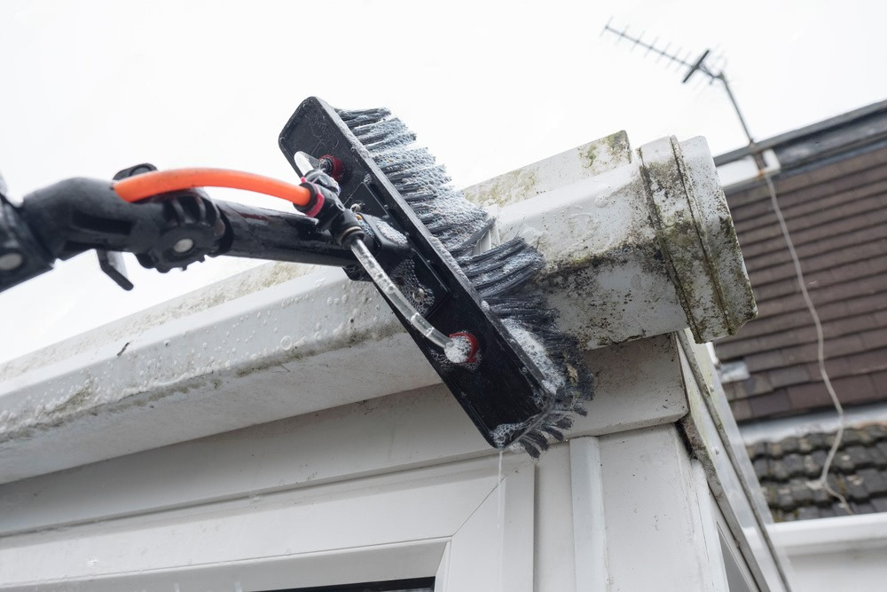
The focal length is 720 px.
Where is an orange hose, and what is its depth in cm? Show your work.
Pixel: (207, 179)
Edge pixels: (113, 183), (310, 192)
Apparent size = sqrt((310 - 113)^2 + (192 - 183)^2) = 197 px
True size ≈ 12.5 cm
Distance from the camera = focal length * true size / apparent size = 720 * 12.5 / 197 = 45.7 cm
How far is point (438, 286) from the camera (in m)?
0.619
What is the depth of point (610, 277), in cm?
63.7
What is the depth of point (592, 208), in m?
0.655
